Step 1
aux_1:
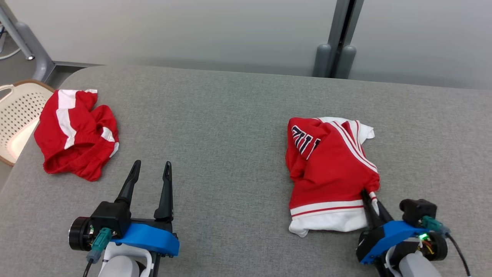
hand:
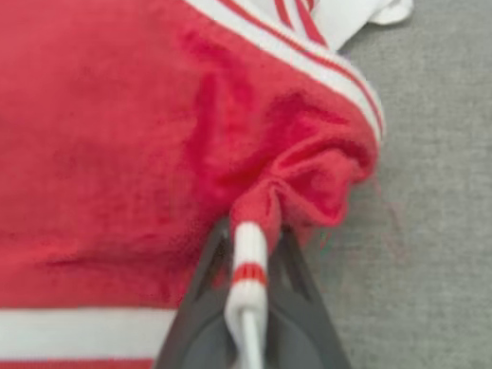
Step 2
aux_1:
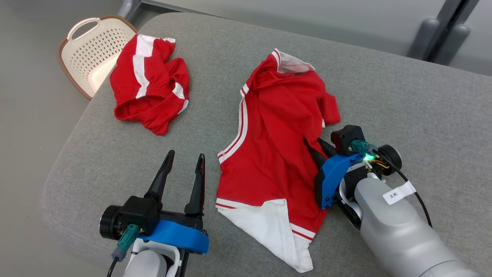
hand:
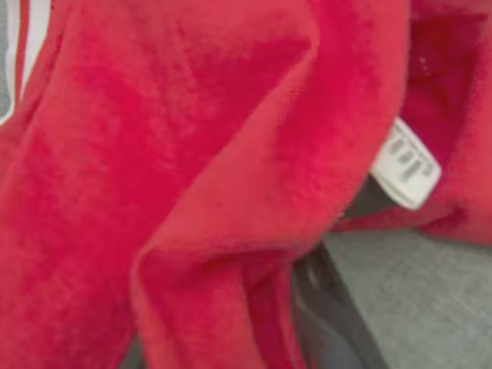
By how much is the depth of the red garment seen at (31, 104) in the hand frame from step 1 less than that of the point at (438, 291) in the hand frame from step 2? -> 21 millimetres.
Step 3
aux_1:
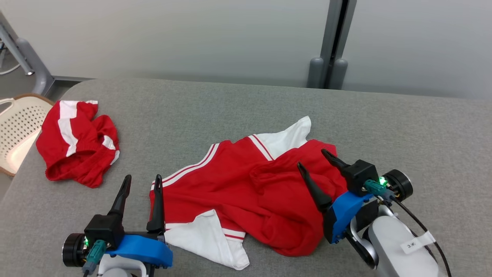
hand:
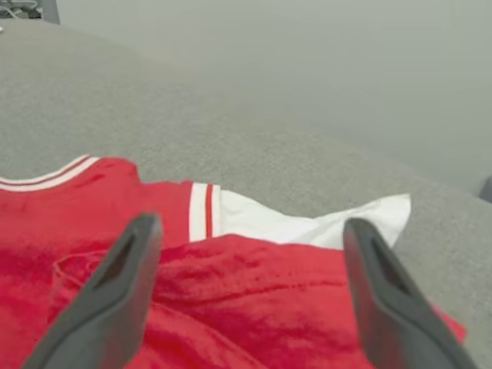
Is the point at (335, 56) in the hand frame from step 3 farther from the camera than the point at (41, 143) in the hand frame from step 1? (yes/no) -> Yes.
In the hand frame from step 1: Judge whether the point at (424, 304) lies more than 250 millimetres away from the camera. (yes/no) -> No.
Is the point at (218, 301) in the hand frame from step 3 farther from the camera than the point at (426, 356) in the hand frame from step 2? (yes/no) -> Yes.
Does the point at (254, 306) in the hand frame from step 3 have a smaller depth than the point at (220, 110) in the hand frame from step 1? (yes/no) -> No.
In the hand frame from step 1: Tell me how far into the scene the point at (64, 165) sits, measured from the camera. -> 100 millimetres.
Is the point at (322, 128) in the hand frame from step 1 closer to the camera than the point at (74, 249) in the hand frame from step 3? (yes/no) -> Yes.
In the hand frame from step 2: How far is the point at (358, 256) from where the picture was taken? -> 129 millimetres.
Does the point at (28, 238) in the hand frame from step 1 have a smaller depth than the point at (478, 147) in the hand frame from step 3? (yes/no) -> Yes.
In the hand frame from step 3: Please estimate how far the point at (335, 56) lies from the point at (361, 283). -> 594 millimetres.
